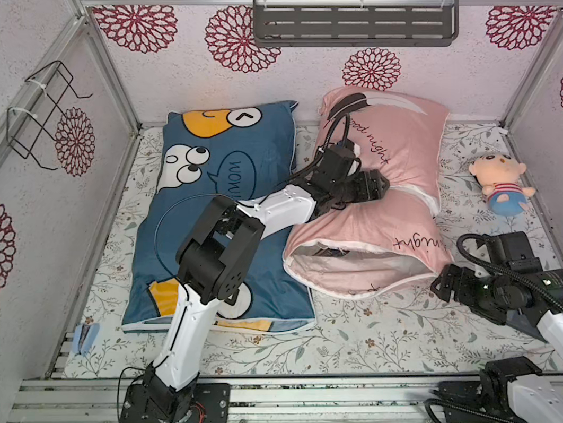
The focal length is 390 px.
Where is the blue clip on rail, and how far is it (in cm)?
(85, 335), 82.1 cm
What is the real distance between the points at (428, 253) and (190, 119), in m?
0.739
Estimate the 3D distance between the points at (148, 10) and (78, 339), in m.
0.770
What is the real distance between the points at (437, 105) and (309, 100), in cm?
38.9
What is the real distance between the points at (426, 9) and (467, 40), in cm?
16.7
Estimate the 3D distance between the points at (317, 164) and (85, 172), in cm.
62.9
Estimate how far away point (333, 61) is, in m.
1.122
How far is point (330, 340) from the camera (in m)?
0.833
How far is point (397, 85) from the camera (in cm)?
119.0
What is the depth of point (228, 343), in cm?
83.2
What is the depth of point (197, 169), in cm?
103.3
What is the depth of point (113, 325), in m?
0.854
